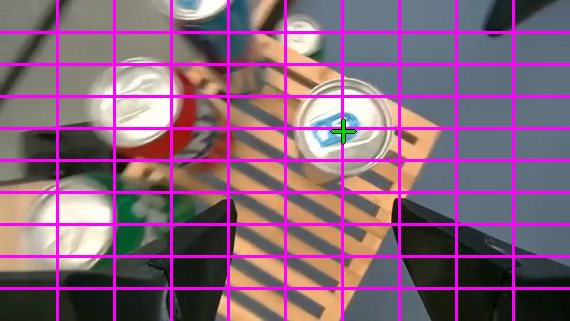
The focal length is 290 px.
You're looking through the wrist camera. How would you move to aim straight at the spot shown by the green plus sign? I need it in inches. The sideways and vertical offset from the gripper's axis to the spot shown by the green plus sign is 0.6 inches to the right and 0.9 inches up.
